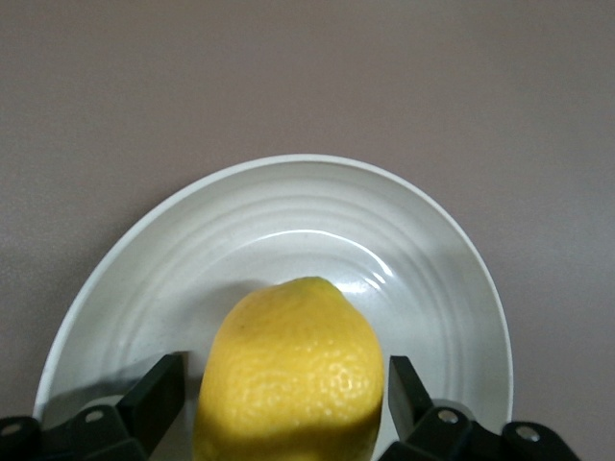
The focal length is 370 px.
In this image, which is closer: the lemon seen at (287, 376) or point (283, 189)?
lemon seen at (287, 376)
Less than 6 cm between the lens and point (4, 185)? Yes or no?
no
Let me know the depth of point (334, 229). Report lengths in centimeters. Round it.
17
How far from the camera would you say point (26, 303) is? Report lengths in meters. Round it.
0.13
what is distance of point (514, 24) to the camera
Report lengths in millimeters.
241
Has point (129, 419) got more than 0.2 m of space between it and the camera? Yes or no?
no
